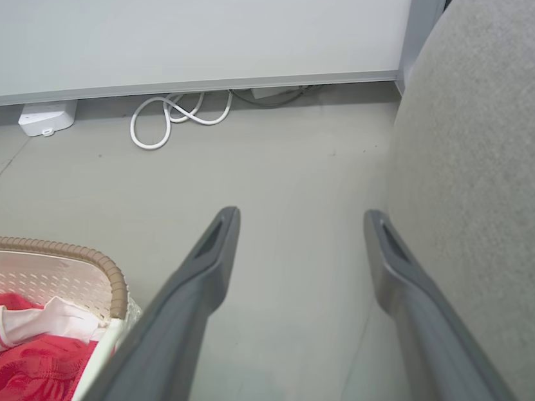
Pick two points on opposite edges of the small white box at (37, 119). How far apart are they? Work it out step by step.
Physical size ≈ 10.3 cm
Endpoints: (18, 121), (73, 117)
Apparent size = sqrt((73 - 18)^2 + (121 - 117)^2) = 55 px
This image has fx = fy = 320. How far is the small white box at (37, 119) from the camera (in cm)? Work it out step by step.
Distance from the camera = focal length * physical size / apparent size = 320 * 10.3 / 55 = 59.9 cm
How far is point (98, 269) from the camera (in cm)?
26.3
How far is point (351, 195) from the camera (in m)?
0.492
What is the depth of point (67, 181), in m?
0.536
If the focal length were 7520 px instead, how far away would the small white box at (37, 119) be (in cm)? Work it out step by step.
Distance from the camera = focal length * physical size / apparent size = 7520 * 10.3 / 55 = 1408.3 cm
